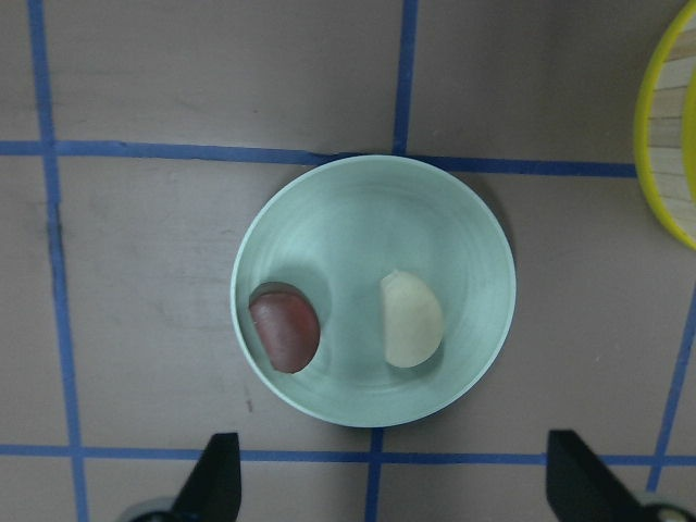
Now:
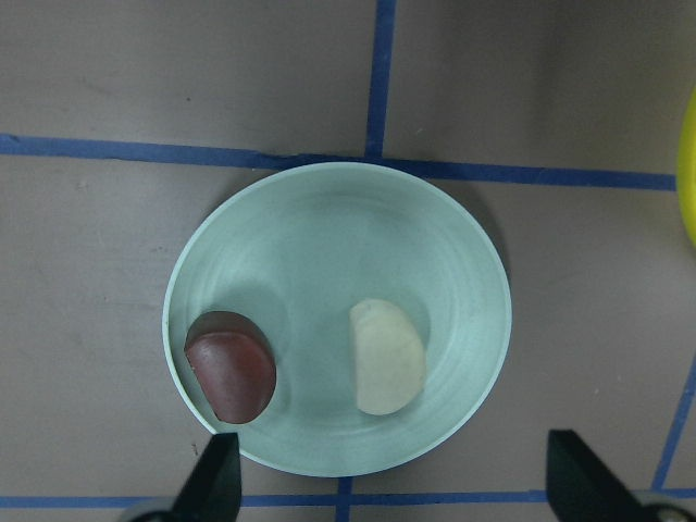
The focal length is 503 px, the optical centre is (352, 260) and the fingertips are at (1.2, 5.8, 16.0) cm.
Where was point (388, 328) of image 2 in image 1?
[411, 291]
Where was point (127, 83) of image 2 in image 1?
[209, 99]
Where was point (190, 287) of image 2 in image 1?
[252, 261]
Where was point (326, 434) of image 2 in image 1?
[361, 392]
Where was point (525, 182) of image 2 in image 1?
[525, 173]
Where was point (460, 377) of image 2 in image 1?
[474, 341]
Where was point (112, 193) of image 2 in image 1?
[194, 186]
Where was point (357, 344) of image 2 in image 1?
[385, 304]
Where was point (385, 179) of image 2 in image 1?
[408, 169]
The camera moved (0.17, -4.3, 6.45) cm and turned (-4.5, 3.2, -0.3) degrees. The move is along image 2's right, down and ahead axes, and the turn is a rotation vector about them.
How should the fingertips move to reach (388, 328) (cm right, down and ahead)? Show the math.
Same point in image 1: (411, 291)
Lens distortion: small
Without the rotation = (411, 291) rotated by (4.5, -3.2, 0.3) degrees = (383, 252)
Disparity in y = 252 - 328 = -76 px
Pixels from centre = 252 - 260 = -8 px
Depth = (focal length * move down - pixels from centre * move ahead) / disparity = (503 * (-4.3) - (-8) * 6.45) / (-76) = (-2162.9 - (-51.6)) / (-76) = -2111.3 / (-76) = 27.8 cm
Right of the camera = (x - centre x) * depth / focal length = (388 - 352) * 27.8 / 503 = 2.0 cm
Down from the camera = (y - centre y) * depth / focal length = (328 - 260) * 27.8 / 503 = 3.8 cm
From the fingertips = (right, down, depth) - fingertips = (2.0, 3.8, 27.8) - (1.2, 5.8, 16.0) = (0.8, -2.0, 11.8) cm
Between the fingers? no
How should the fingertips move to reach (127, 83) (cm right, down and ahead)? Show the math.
Same point in image 1: (209, 99)
Lens distortion: small
Without the rotation = (209, 99) rotated by (4.5, -3.2, 0.3) degrees = (174, 50)
Disparity in x = 174 - 127 = 47 px
Pixels from centre = 174 - 352 = -178 px
Depth = (focal length * move right - pixels from centre * move ahead) / disparity = (503 * 0.17 - (-178) * 6.45) / 47 = (85.51 - (-1148.1)) / 47 = 1233.61 / 47 = 26.2 cm
Right of the camera = (x - centre x) * depth / focal length = (127 - 352) * 26.2 / 503 = -11.7 cm
Down from the camera = (y - centre y) * depth / focal length = (83 - 260) * 26.2 / 503 = -9.2 cm
From the fingertips = (right, down, depth) - fingertips = (-11.7, -9.2, 26.2) - (1.2, 5.8, 16.0) = (-12.9, -15.0, 10.2) cm
Between the fingers? no
